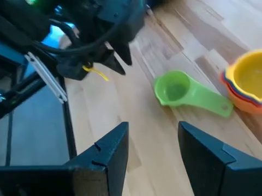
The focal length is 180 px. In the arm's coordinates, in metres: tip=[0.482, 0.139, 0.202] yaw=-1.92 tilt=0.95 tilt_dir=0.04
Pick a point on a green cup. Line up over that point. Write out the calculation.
Green cup: at (190, 95)
Spot straight below the gripper: (209, 168)
Offset right in the image ≈ -0.007 m
Offset up in the image ≈ 0.113 m
Image right, in the arm's axes = (cos(yaw), sin(yaw)) = (cos(-1.92), sin(-1.92)) = (-0.342, -0.940)
Image up, in the arm's axes = (-sin(yaw), cos(yaw)) = (0.940, -0.342)
Move = offset right × image right + offset up × image up = -0.007 × (-0.342, -0.940) + 0.113 × (0.940, -0.342) = (0.109, -0.032) m
New position = tip + move = (0.482, 0.139) + (0.109, -0.032) = (0.591, 0.107) m
Length of the move = √(0.109² + (-0.032)²) = 0.114 m
Lined up to begin with (within 0.02 m)? 0.114 ≥ 0.02, so no
